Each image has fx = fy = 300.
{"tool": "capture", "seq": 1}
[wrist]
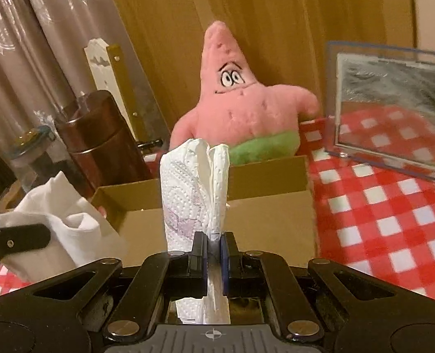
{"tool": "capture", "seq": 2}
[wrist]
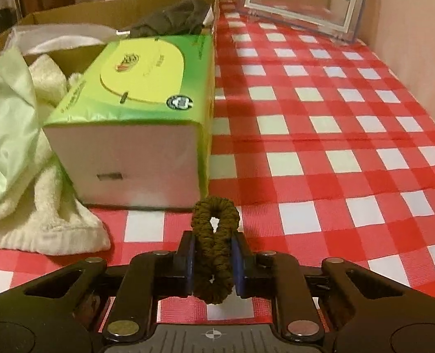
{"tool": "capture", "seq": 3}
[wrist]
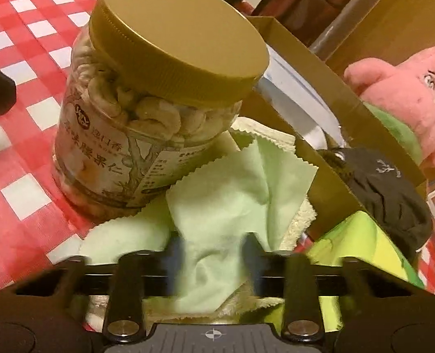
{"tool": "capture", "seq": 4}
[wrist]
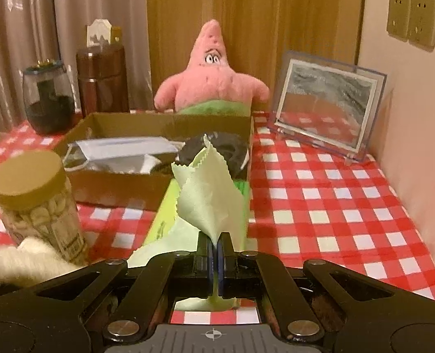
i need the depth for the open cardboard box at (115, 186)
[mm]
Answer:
421
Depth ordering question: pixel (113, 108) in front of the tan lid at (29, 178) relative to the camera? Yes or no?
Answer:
No
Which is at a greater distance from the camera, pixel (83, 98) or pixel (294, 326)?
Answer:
pixel (83, 98)
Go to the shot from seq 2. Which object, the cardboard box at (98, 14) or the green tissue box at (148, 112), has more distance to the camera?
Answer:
cardboard box
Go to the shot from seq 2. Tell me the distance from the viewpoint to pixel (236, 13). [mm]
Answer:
512
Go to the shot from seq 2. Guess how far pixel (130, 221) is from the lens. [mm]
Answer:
209
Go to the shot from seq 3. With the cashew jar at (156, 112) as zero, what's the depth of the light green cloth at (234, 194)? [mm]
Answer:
33
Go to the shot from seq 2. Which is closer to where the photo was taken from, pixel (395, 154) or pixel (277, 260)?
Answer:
pixel (277, 260)
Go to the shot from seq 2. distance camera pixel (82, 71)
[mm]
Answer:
288
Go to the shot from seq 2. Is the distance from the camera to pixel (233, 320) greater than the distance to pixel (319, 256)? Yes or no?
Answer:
No
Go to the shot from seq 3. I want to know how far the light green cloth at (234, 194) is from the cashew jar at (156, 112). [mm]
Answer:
59
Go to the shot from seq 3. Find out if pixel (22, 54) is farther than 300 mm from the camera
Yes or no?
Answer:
No
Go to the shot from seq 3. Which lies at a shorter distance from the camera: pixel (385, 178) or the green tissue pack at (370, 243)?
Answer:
green tissue pack at (370, 243)
